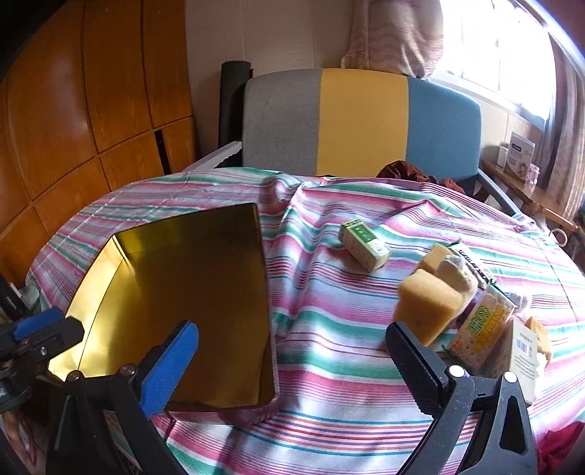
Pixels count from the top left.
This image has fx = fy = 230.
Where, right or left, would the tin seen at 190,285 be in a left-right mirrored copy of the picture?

right

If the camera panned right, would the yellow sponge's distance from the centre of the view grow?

no

